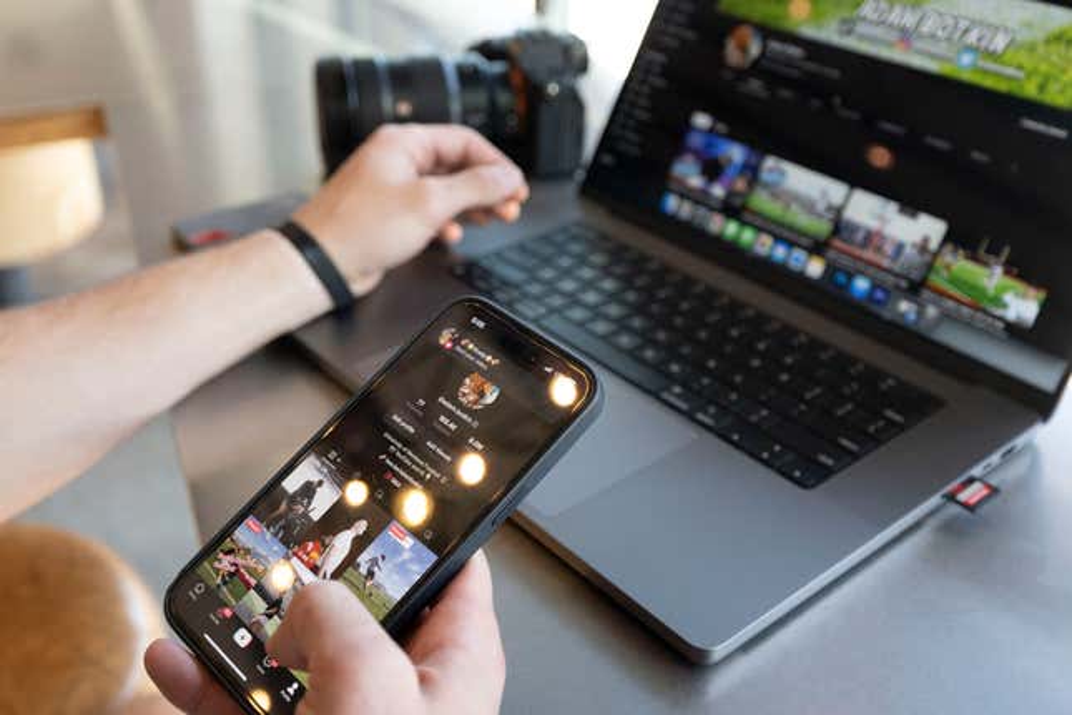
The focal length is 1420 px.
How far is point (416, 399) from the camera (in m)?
0.64
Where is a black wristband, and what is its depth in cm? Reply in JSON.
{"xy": [319, 263], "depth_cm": 78.1}
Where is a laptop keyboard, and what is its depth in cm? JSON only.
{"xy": [705, 351], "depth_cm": 75.2}
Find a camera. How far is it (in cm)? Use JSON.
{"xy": [469, 97], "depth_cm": 91.8}
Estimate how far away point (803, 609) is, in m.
0.64
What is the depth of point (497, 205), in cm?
85.0
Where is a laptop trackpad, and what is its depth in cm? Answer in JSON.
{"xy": [612, 448], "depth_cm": 68.9}
